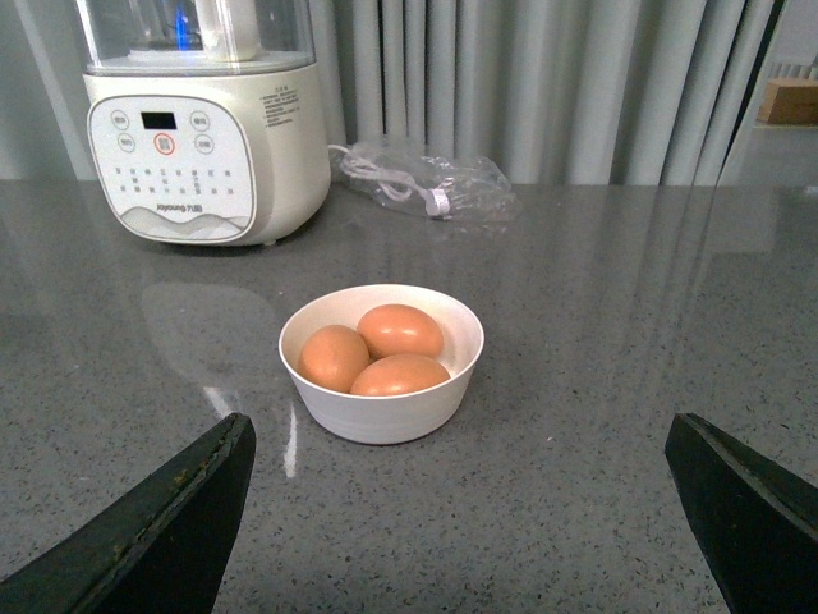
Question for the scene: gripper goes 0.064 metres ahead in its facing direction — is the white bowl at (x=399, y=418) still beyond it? yes
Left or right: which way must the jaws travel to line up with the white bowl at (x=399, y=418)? left
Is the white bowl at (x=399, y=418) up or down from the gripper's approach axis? down
